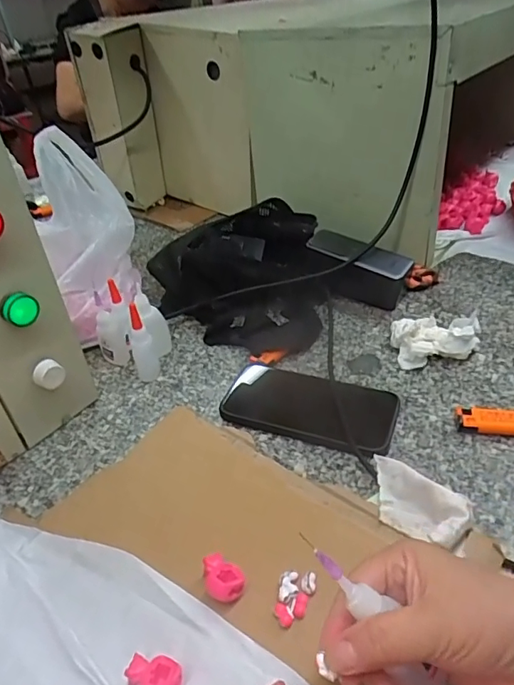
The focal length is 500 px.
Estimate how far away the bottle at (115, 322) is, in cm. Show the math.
Endpoints: (111, 278), (114, 365)
Real size ≈ 9.9 cm
Size in pixels = sqrt((114 - 111)^2 + (365 - 278)^2) = 87 px
Depth = focal length * real size / size in pixels = 500 * 9.9 / 87 = 56.9 cm
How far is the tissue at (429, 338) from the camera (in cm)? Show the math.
Endpoints: (390, 344), (478, 337)
Real size ≈ 9.5 cm
Size in pixels = sqrt((478 - 390)^2 + (344 - 337)^2) = 88 px
Depth = focal length * real size / size in pixels = 500 * 9.5 / 88 = 54.0 cm
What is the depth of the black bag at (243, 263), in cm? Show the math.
Endpoints: (146, 265), (310, 265)
Real size ≈ 21.4 cm
Size in pixels = 310 - 146 = 164 px
Depth = focal length * real size / size in pixels = 500 * 21.4 / 164 = 65.2 cm
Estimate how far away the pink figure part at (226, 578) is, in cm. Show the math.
Endpoints: (220, 554), (220, 602)
Real size ≈ 3.4 cm
Size in pixels = 602 - 554 = 48 px
Depth = focal length * real size / size in pixels = 500 * 3.4 / 48 = 35.4 cm
